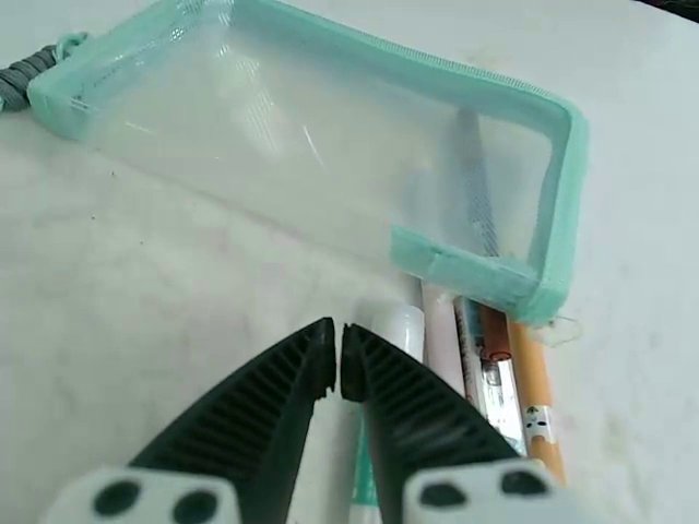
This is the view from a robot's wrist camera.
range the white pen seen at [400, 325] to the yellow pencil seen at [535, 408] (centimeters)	5.9
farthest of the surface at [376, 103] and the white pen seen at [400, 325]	surface at [376, 103]
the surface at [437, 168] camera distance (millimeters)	247
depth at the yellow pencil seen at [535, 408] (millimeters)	184
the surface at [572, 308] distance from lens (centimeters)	22.2
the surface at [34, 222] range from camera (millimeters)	187
